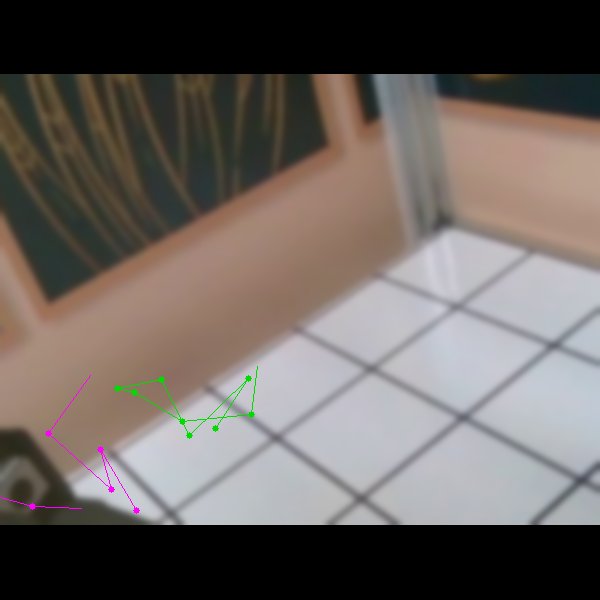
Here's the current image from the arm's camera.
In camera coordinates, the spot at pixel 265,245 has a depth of 0.777 metres.
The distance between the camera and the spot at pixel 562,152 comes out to 0.720 metres.
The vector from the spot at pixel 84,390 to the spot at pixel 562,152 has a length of 0.462 metres.
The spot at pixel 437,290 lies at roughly 0.736 metres from the camera.
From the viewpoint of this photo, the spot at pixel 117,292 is 0.698 metres away.
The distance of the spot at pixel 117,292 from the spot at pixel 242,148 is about 0.170 metres.
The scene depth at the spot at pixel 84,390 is 0.702 metres.
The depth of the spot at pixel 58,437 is 0.697 metres.
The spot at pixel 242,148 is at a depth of 0.735 metres.
